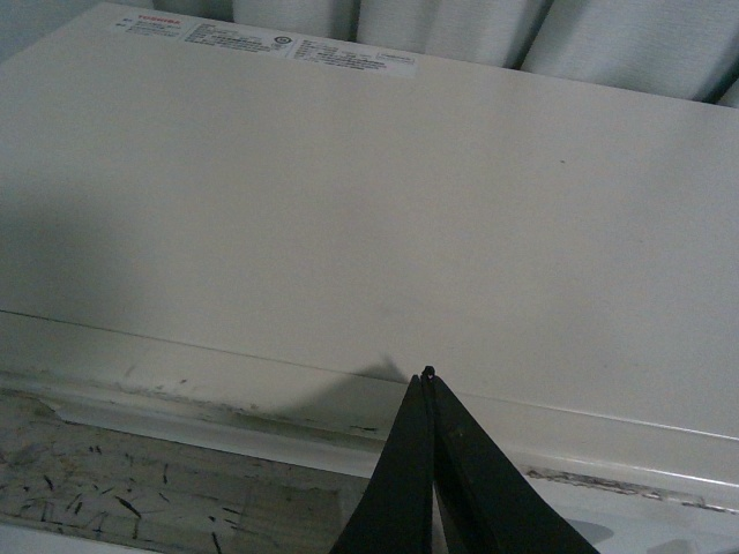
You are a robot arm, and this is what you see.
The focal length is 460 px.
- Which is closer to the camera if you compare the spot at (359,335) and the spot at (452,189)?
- the spot at (359,335)
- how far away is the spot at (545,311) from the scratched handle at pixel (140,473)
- roughly 11.4 cm
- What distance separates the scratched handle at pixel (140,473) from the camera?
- roughly 11.0 cm
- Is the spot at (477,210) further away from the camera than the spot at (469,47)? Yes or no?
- no
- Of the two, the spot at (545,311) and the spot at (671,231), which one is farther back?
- the spot at (671,231)
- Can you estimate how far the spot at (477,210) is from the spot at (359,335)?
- roughly 6.8 cm
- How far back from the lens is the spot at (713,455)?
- roughly 10.8 cm
